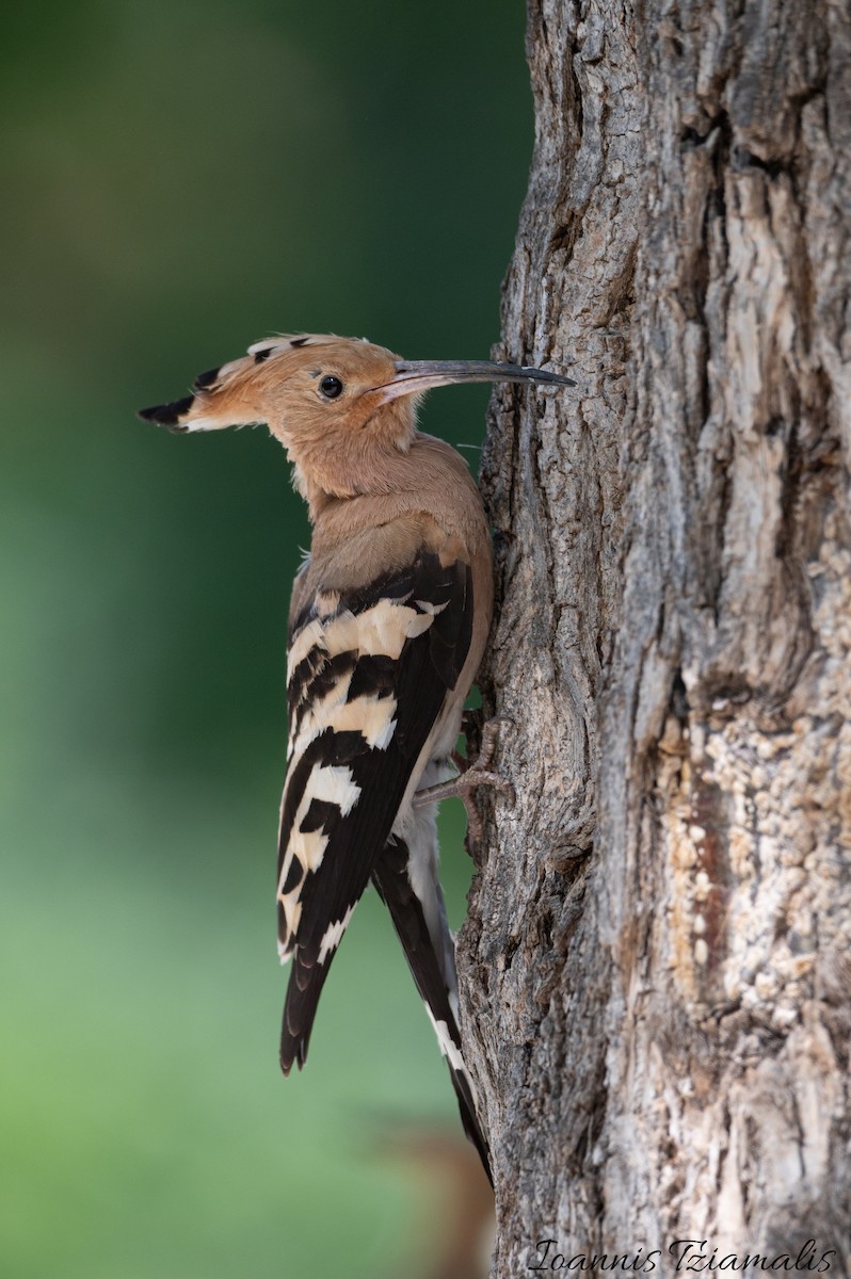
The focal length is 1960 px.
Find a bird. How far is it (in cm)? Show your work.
Pixel: (369, 652)
Endpoints: (350, 339), (484, 1164)
Size in the image = sqrt((484 - 350)^2 + (1164 - 339)^2) = 836 px
Physical size ≈ 23.0 cm
Distance = focal length * physical size / size in the image = 1960 * 23.0 / 836 = 53.9 cm
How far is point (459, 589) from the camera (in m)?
0.52
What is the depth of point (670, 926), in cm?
40.2
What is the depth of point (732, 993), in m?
0.40
